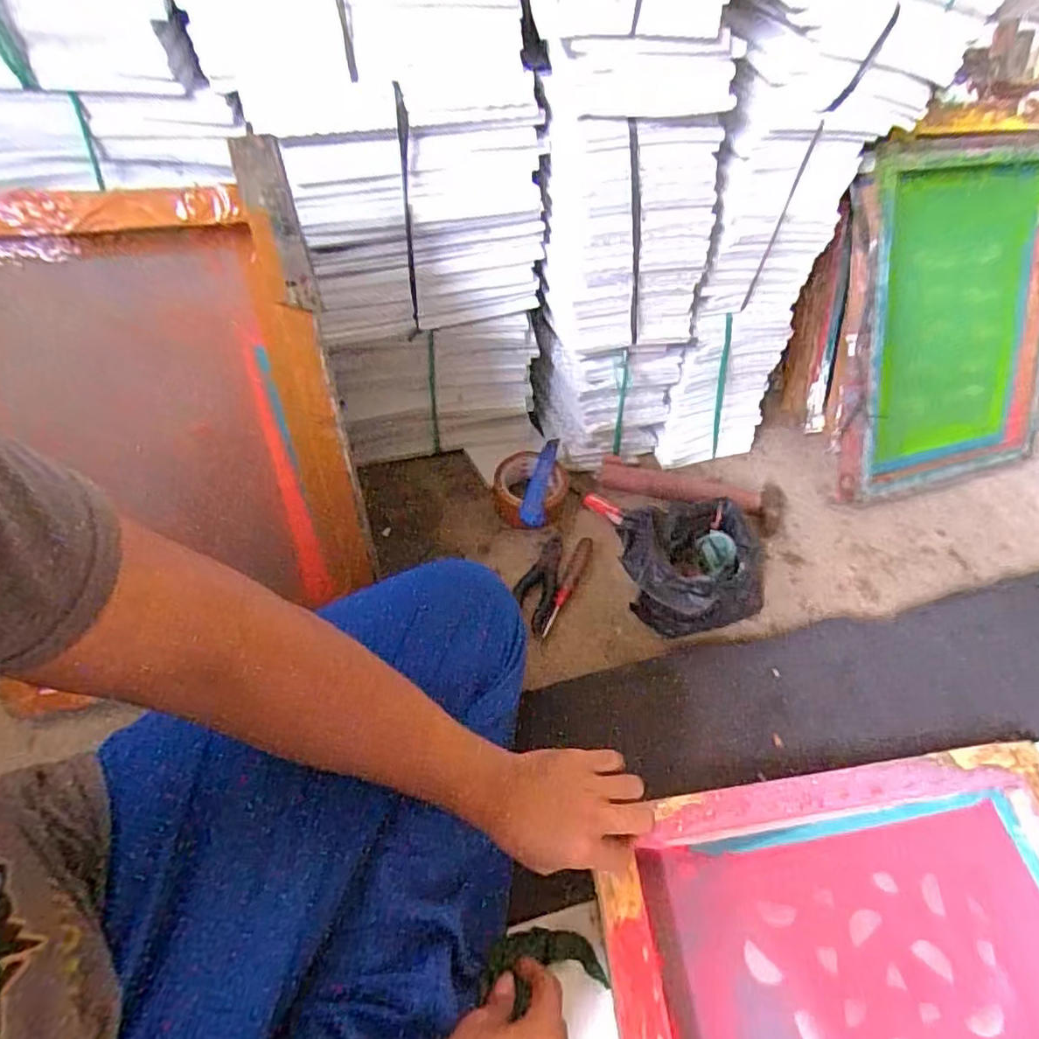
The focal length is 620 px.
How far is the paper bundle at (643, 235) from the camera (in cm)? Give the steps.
Edges: (621, 120), (621, 349)
Actual span ≈ 26.0 cm
Span in pixels = 349 - 120 = 229 px
Distance from the camera = focal length · actual span / span in pixels = 620 · 26.0 / 229 = 70.4 cm
